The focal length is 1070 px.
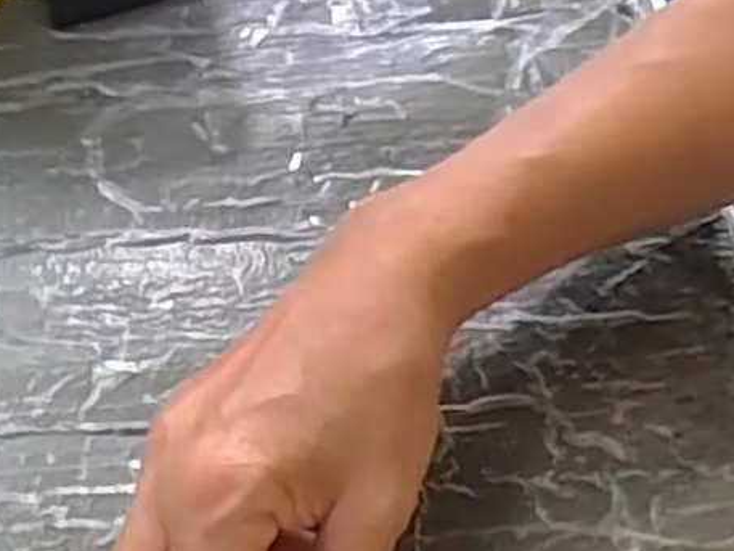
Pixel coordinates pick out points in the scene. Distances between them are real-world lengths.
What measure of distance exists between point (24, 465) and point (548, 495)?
0.161m

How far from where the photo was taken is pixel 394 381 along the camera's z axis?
27.3cm

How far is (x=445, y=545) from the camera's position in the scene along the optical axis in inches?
12.53

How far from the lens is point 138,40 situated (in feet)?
1.410

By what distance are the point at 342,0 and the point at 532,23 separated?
79 millimetres

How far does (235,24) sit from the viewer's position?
0.442 metres

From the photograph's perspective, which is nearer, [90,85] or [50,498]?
[50,498]

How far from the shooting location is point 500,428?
0.341 metres

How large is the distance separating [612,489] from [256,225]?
0.152m

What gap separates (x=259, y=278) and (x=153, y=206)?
5.0 cm

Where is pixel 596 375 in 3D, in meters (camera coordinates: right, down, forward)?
(0.075, 0.032, 0.352)

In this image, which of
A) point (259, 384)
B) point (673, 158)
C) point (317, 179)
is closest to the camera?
point (259, 384)

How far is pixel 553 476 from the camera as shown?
0.332m

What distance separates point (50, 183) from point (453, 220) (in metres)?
0.173

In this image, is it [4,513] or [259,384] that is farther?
[4,513]

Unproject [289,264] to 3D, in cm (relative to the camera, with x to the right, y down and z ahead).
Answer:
(-2.7, -0.4, 37.6)

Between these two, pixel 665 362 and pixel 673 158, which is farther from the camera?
pixel 665 362

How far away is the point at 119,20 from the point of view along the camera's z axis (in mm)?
437

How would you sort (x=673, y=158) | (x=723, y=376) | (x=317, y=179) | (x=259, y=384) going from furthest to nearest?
1. (x=317, y=179)
2. (x=723, y=376)
3. (x=673, y=158)
4. (x=259, y=384)

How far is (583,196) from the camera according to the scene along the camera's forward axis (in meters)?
0.308

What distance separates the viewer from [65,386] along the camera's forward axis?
0.345m

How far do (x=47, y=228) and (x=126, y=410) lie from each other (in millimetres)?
80

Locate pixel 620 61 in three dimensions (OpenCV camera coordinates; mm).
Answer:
(77, -65, 328)
